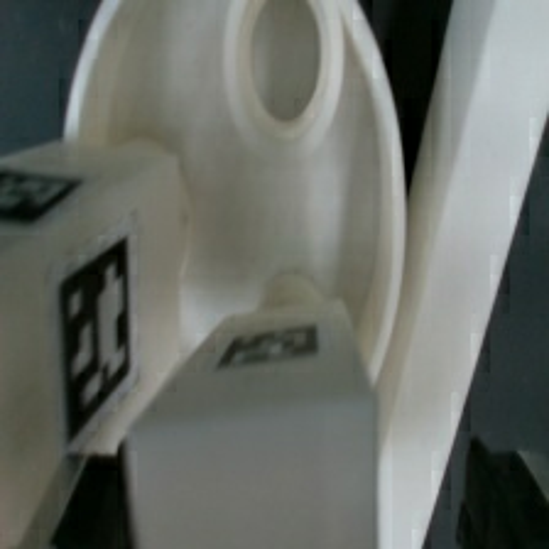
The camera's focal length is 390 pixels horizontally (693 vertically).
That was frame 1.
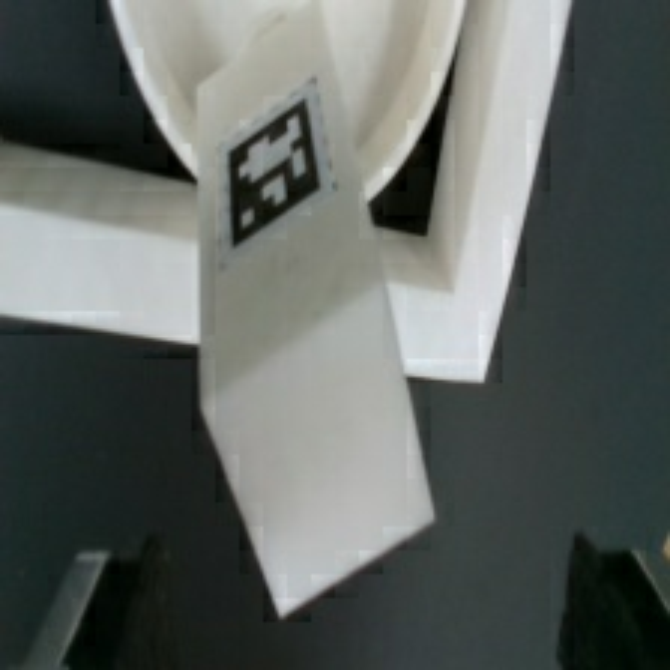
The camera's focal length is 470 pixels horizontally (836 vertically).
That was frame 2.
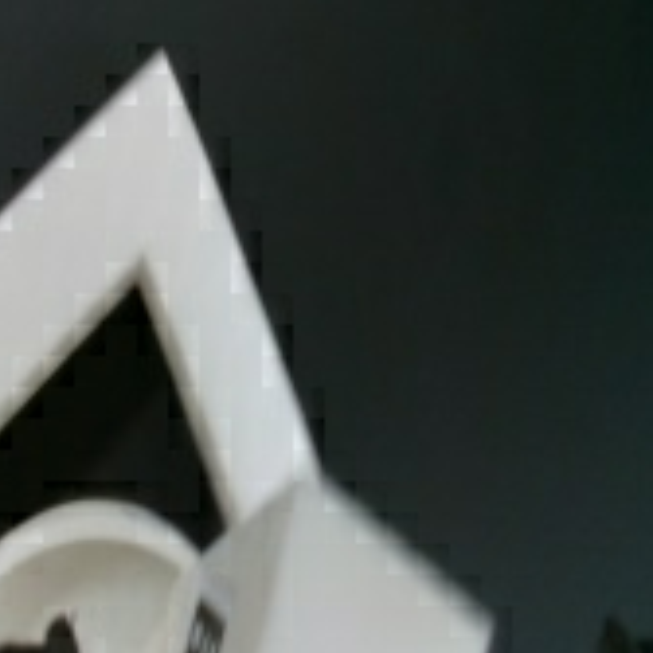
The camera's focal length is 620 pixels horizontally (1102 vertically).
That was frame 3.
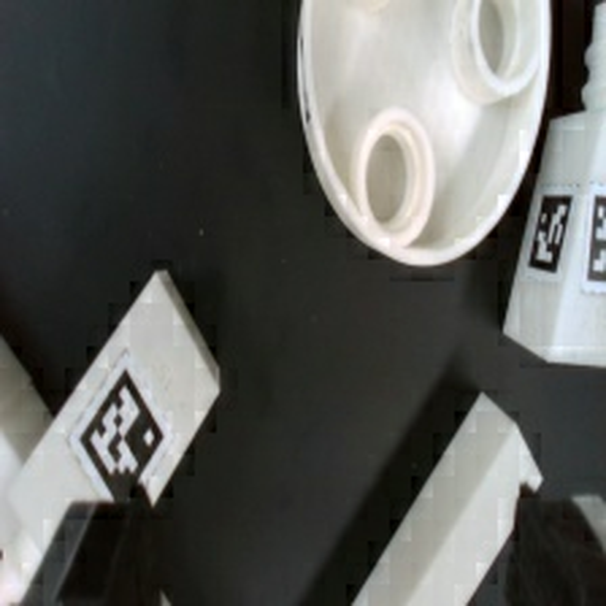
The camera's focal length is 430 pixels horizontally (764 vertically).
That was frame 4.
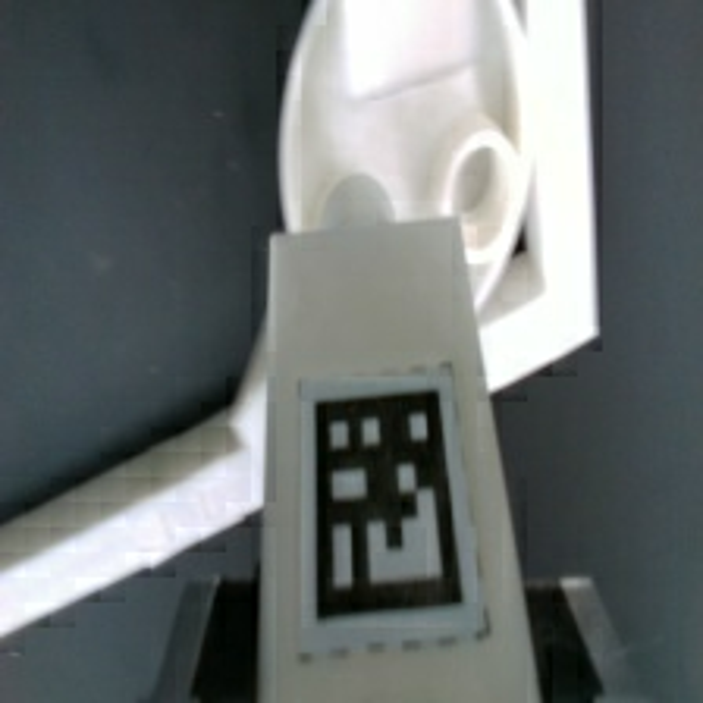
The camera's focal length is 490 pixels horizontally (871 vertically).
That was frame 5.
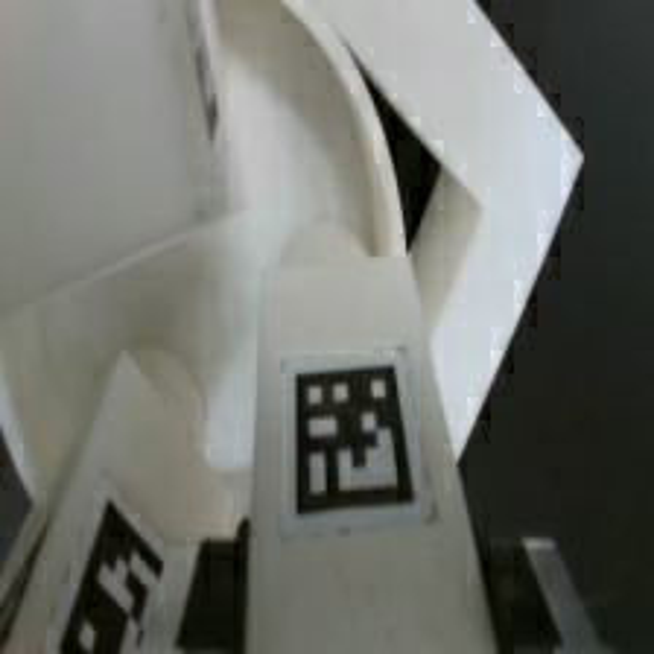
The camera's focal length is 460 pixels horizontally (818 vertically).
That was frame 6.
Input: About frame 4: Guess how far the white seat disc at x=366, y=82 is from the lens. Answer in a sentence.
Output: The camera is separated from the white seat disc at x=366, y=82 by 194 millimeters.
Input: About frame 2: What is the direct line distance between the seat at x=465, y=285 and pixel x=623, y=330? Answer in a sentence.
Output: Measured in 3D, the distance from the seat at x=465, y=285 to pixel x=623, y=330 is 105 millimeters.
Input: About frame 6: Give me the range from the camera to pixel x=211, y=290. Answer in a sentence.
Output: Looking through the camera, pixel x=211, y=290 is about 137 millimeters away.
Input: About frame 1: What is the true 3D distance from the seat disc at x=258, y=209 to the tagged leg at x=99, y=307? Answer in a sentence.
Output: Between the seat disc at x=258, y=209 and the tagged leg at x=99, y=307, the distance is 61 millimeters.
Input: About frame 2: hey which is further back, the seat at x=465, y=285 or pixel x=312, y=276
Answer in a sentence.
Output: Between the seat at x=465, y=285 and pixel x=312, y=276, the object deeper in the scene is the seat at x=465, y=285.
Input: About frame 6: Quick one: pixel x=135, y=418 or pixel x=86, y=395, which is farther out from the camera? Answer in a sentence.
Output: Comparing pixel x=86, y=395 with pixel x=135, y=418, the object at greater depth is pixel x=86, y=395.
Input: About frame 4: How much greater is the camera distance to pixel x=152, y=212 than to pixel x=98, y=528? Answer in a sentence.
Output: The distance from the camera to pixel x=152, y=212 exceeds that to pixel x=98, y=528 by 118 millimeters.
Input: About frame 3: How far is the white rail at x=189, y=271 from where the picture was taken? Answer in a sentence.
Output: From the lens, the white rail at x=189, y=271 is about 149 millimeters away.
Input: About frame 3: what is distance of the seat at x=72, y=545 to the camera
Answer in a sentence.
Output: The depth of the seat at x=72, y=545 is 139 millimeters.
